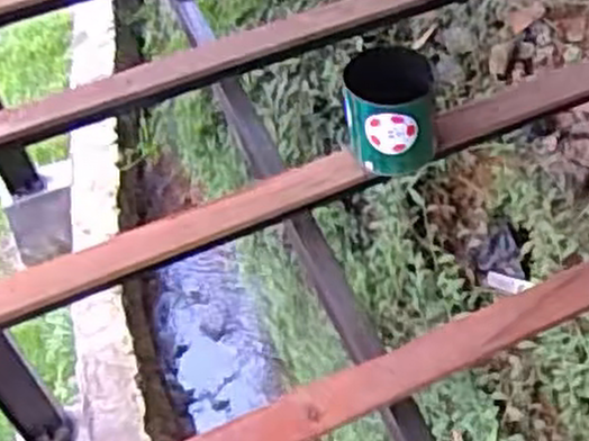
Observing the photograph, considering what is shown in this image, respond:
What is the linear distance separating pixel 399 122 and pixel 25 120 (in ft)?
3.185

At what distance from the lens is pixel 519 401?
270.3cm

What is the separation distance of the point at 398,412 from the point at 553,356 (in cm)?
122.4

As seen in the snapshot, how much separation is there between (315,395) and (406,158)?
1.898 ft

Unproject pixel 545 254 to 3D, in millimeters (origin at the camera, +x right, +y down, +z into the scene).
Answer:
(826, 115, 2858)

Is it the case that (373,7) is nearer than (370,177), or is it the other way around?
(370,177)

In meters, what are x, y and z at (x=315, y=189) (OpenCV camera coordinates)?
(0.048, -0.067, 1.935)

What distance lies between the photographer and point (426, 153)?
1.905m

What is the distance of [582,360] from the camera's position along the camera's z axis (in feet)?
8.642

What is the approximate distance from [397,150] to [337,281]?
1.002 feet

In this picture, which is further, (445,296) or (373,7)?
(445,296)

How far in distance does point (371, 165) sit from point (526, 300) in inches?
18.89

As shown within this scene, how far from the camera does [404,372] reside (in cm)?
156.6

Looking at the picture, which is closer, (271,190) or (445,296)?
(271,190)

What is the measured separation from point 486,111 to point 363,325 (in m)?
0.582

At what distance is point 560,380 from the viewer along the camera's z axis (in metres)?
2.667

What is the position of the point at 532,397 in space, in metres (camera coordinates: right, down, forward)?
(0.730, 0.546, 2.688)

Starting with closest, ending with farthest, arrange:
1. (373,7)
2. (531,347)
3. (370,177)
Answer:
1. (370,177)
2. (373,7)
3. (531,347)

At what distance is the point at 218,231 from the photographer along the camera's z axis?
1.933 m

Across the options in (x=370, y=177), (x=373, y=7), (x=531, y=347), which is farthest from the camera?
(x=531, y=347)

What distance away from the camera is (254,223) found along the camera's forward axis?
6.408 ft

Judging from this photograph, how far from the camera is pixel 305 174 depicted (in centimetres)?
192.9

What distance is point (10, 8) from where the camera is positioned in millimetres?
2788
